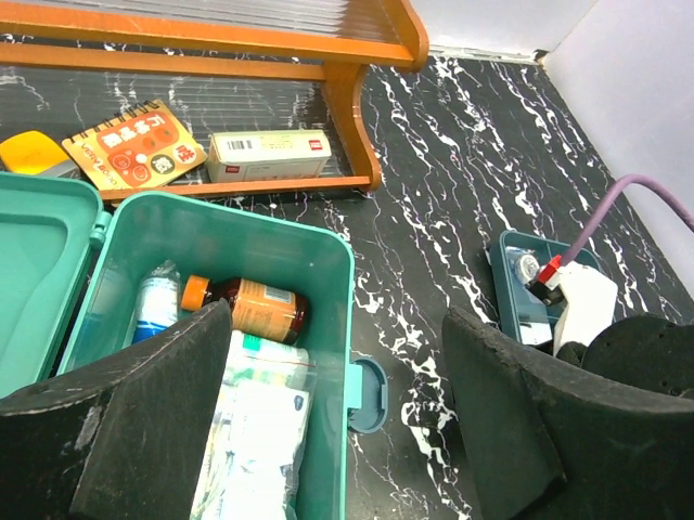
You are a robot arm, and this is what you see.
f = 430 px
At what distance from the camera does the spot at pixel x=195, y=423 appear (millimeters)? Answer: 116
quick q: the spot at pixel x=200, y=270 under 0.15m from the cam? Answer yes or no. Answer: No.
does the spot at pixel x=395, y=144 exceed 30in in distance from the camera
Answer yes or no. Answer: No.
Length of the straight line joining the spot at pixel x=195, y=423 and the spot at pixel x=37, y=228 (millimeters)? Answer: 225
